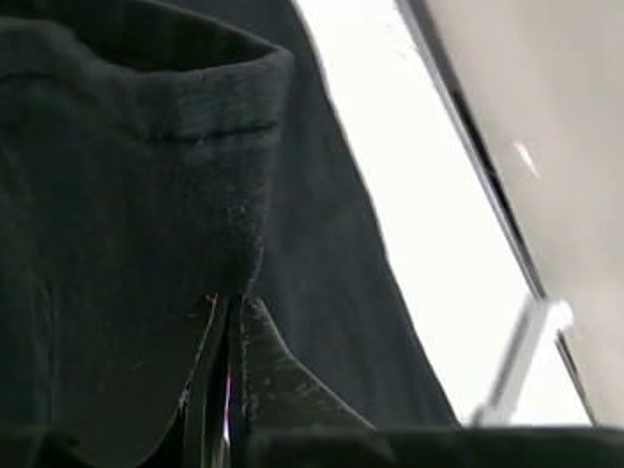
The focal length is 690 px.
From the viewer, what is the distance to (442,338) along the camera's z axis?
576 mm

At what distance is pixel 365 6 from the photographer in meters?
0.582

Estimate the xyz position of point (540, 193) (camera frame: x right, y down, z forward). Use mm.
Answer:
(229, -41, 717)

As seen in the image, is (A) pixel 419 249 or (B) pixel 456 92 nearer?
(A) pixel 419 249

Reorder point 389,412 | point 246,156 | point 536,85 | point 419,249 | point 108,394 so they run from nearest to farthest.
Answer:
point 108,394 < point 246,156 < point 389,412 < point 419,249 < point 536,85

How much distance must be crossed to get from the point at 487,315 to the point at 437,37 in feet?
0.877

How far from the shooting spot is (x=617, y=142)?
2.153 feet

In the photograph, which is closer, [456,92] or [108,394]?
[108,394]

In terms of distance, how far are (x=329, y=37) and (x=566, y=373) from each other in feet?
1.495

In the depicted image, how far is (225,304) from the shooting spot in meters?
0.137

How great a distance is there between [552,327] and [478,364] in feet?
0.406

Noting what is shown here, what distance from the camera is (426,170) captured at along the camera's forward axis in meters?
0.608

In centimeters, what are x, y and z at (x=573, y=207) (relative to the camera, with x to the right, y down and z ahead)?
(25.9, -2.6, 71.0)

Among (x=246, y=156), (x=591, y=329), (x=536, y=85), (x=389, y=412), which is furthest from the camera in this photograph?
(x=591, y=329)

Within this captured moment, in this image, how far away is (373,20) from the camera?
0.590m

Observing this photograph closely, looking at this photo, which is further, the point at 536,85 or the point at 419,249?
the point at 536,85

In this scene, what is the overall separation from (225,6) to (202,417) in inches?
15.25

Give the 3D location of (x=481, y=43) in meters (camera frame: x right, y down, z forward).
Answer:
(0.158, -0.180, 0.664)

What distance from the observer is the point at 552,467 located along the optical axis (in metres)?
0.034

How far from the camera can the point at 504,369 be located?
0.651m

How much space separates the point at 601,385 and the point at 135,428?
2.696ft

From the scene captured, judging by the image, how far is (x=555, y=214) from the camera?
2.370 feet
